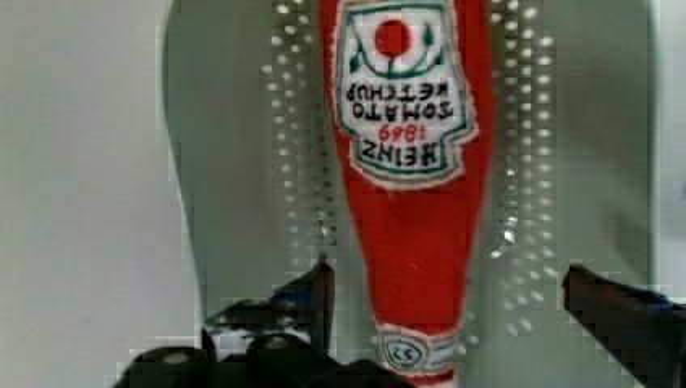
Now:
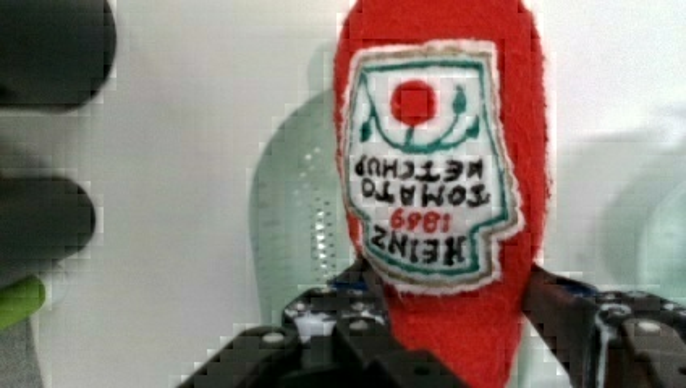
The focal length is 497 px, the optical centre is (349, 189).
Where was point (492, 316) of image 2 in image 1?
moved
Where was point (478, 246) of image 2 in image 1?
moved
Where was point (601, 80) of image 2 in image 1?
out of view
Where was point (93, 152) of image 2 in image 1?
out of view
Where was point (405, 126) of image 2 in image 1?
moved
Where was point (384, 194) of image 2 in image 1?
moved
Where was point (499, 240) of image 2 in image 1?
moved
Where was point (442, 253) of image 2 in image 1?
moved
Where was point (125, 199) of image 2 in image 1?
out of view
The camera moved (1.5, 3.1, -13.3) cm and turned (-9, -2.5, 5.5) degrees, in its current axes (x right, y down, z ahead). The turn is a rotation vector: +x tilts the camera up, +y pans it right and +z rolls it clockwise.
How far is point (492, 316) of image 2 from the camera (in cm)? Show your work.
Match in image 1: it moved, so can't triangulate
Depth ≈ 14.9 cm
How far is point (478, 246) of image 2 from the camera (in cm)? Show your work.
Match in image 1: it moved, so can't triangulate
Depth ≈ 14.0 cm
